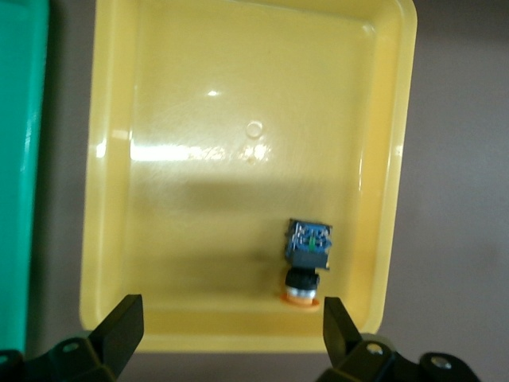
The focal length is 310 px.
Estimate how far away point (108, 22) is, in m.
0.235
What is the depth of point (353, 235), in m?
0.304
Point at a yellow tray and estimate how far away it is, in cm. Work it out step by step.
Position in the image: (111, 238)
Edges: (86, 166), (398, 182)
Size in the image = √((398 − 86)² + (182 − 166)²) = 312 px
Physical size ≈ 26.7 cm
Distance from the camera = focal length × physical size ÷ size in the image = 310 × 26.7 ÷ 312 = 26.5 cm
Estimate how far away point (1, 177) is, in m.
0.257
